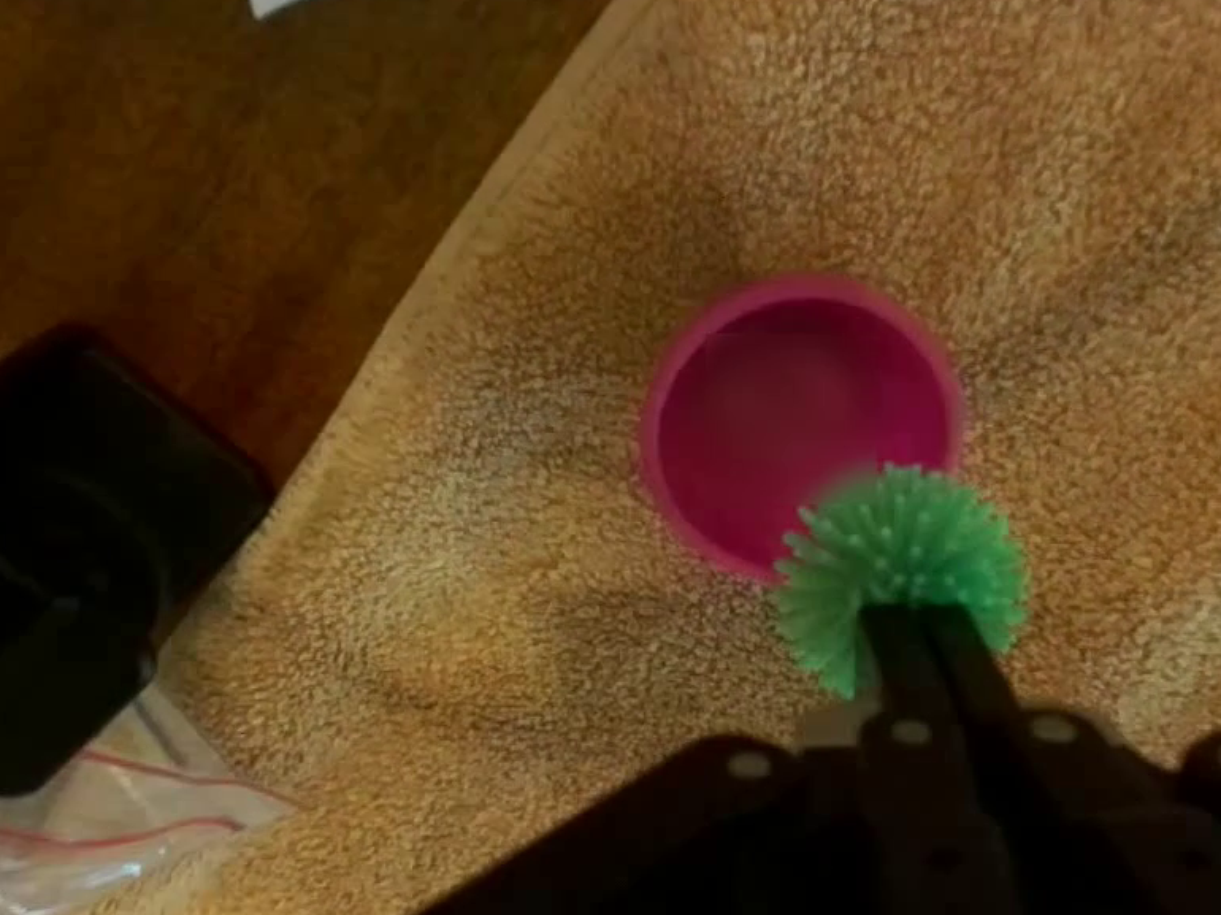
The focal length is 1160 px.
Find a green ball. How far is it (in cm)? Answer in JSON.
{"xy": [904, 543], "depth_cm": 16.5}
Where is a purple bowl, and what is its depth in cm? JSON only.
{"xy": [806, 392], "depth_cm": 24.1}
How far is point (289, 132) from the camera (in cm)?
22.3
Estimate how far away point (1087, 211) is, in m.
0.23
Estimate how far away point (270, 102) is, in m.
0.22
